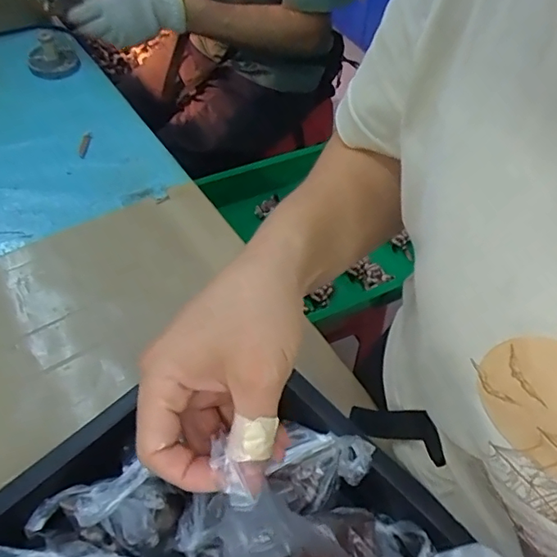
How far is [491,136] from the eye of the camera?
212mm

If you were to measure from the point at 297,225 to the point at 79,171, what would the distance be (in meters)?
0.546

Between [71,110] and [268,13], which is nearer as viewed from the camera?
[71,110]

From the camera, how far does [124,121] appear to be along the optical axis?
0.814m

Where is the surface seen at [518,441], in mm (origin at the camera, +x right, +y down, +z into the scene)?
(110, 75, 240)

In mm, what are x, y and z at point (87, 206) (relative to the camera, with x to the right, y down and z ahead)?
(-253, -95, 690)

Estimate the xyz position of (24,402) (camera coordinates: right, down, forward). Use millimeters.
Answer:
(-258, 126, 530)

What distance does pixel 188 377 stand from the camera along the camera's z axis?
233mm

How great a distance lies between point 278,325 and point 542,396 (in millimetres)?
115

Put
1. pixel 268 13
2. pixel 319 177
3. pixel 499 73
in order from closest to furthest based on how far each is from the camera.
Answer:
pixel 499 73
pixel 319 177
pixel 268 13

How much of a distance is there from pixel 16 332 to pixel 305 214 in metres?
0.430

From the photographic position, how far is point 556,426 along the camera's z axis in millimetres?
215

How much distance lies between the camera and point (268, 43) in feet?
3.081

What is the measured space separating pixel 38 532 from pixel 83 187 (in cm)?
44.9

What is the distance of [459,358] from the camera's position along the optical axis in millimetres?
250

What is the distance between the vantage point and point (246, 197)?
3.501 ft

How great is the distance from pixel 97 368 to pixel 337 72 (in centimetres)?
93.2

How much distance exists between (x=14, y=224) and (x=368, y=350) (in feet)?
1.534

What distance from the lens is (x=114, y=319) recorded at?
0.597 m

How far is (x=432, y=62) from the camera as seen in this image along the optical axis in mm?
239

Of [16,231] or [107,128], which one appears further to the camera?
[107,128]

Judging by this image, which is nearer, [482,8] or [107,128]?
[482,8]

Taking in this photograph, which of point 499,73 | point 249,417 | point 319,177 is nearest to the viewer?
point 499,73
